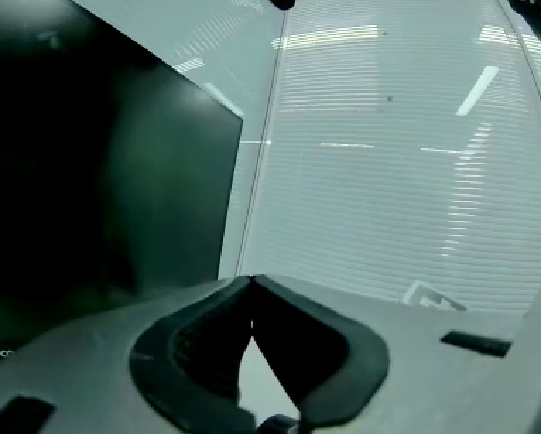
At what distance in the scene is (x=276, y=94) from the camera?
0.853 metres

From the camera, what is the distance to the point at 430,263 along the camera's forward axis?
2.147 ft

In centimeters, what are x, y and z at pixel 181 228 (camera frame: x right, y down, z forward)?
(-12.6, 1.9, 29.1)

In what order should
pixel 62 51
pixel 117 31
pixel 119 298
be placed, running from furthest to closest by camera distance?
pixel 119 298, pixel 117 31, pixel 62 51

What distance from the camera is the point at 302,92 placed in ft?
2.656

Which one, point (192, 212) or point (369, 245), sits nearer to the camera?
point (192, 212)

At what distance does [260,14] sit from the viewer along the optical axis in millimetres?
653

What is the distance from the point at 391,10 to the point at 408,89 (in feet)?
1.494

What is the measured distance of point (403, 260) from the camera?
0.688 m

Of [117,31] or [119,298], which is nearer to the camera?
[117,31]

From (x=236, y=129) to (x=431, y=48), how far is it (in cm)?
92.8

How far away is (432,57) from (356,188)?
64.2 centimetres

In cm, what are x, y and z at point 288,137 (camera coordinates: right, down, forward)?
(8.0, -32.1, 83.4)

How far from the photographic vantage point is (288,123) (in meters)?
0.834

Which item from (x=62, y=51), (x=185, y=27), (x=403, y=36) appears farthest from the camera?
(x=403, y=36)

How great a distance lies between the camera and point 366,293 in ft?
2.405

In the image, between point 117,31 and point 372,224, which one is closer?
point 117,31

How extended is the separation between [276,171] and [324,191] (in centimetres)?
20.9

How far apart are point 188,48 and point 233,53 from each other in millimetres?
221

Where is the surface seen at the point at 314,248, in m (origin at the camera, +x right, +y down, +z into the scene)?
(0.161, 0.116, 0.798)

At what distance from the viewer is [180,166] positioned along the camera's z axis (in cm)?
26.8

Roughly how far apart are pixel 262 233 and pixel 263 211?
0.091 metres

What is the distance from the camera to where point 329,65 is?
2.510 feet
